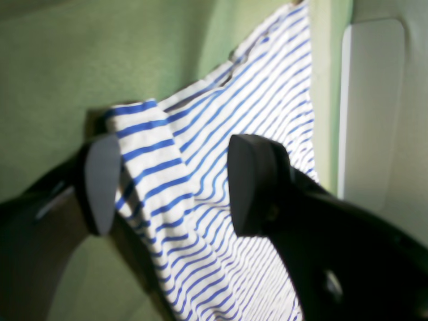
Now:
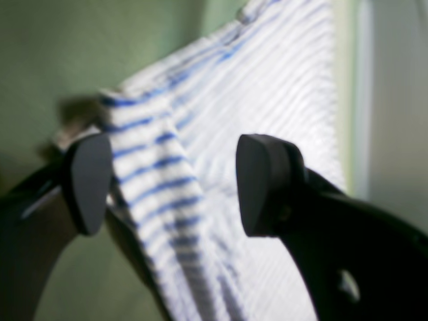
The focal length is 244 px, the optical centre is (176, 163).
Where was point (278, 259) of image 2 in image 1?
[265, 266]
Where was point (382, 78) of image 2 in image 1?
[362, 97]
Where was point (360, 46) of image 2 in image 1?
[342, 69]
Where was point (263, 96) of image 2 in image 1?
[251, 122]
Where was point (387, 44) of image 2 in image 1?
[366, 67]
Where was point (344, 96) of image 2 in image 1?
[326, 115]
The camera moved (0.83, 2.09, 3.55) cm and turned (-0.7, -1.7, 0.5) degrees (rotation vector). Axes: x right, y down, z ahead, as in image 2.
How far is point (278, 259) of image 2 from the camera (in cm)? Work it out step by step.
In image 1: (265, 266)
Lens distortion: small
With the camera's turn undone = (265, 266) rotated by (0.7, 1.7, -0.5) degrees = (274, 263)
Shift in x = 274 − 278 = -4 px, too small to triangulate
Depth by eye ≈ 39.5 cm
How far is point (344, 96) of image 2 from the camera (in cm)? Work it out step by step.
In image 1: (326, 115)
Lens distortion: small
With the camera's turn undone = (326, 115) rotated by (0.7, 1.7, -0.5) degrees = (336, 110)
Shift in y = 110 − 96 = 14 px
Pixels from centre = 110 − 163 = -53 px
Depth = (focal length × move down − pixels from centre × move ahead) / shift = (244 × 2.09 − (-53) × 3.55) / 14 = (509.96 − (-188.15)) / 14 = 698.11 / 14 = 49.9 cm
